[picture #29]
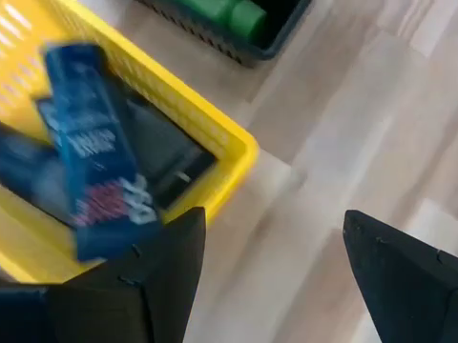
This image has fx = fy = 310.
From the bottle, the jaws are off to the right as seen in the photo.
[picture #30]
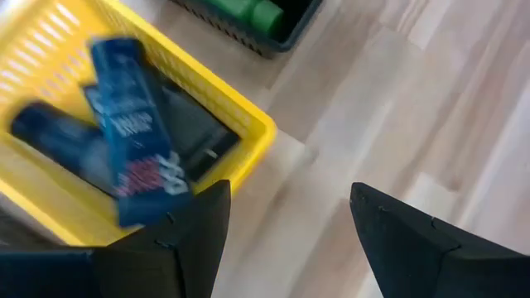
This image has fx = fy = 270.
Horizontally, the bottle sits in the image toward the left.
